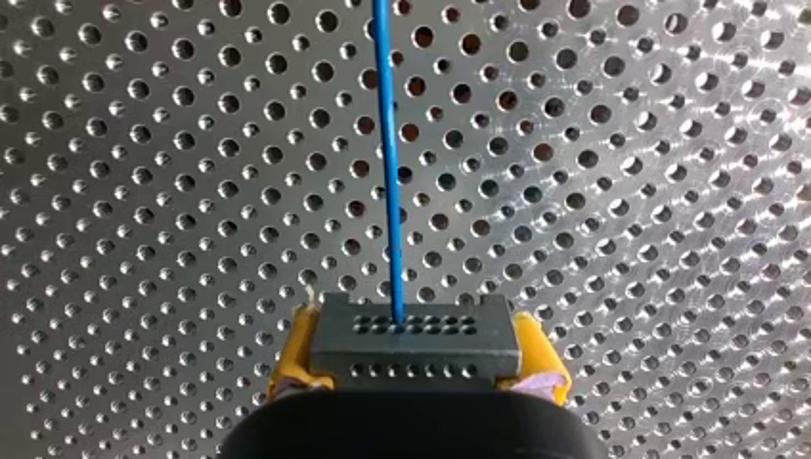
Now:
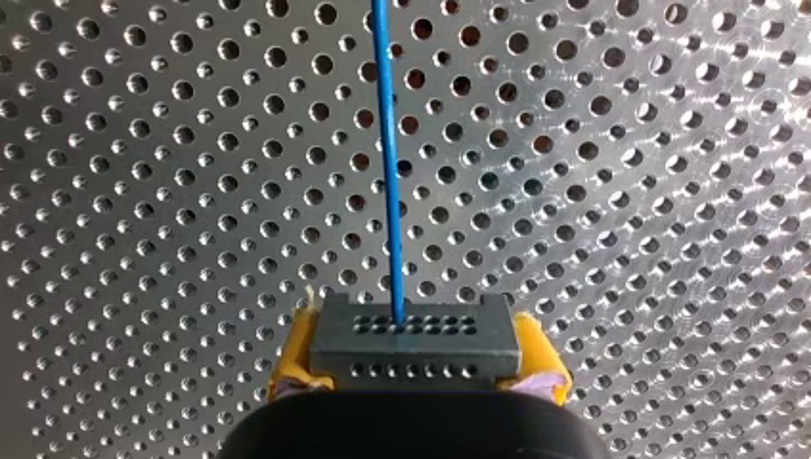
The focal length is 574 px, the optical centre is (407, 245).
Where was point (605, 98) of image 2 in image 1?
[605, 107]
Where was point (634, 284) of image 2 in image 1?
[632, 291]
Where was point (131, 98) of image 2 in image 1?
[131, 104]
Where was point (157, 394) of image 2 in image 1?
[156, 399]
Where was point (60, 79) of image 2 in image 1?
[61, 84]
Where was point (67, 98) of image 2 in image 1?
[68, 103]
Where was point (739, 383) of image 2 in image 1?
[737, 391]
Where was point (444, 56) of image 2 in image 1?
[444, 64]
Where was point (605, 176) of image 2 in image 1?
[604, 184]
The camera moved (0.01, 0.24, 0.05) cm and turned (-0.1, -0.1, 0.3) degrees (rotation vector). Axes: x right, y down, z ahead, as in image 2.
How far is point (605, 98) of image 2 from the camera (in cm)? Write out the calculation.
In image 1: (605, 107)
Lens distortion: small
Corrected for the turn = (605, 107) rotated by (0.1, 0.1, -0.3) degrees = (605, 105)
Parallax in y = 105 − 98 = 7 px, too small to triangulate
Estimated depth ≈ 25.0 cm
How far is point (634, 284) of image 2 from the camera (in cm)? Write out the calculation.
In image 1: (632, 291)
Lens distortion: small
Corrected for the turn = (632, 291) rotated by (0.1, 0.1, -0.3) degrees = (633, 289)
Parallax in y = 289 − 284 = 5 px, too small to triangulate
Estimated depth ≈ 28.6 cm
